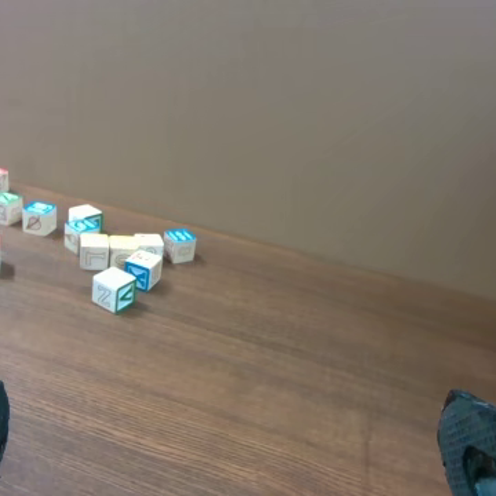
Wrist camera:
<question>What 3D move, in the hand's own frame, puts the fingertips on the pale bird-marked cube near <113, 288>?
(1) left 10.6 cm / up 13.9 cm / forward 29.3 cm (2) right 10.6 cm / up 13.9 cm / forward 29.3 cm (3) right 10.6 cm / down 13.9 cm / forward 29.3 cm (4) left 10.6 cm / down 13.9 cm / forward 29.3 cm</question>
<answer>(4)</answer>
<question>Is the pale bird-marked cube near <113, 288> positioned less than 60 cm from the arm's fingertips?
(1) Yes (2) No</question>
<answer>(1)</answer>
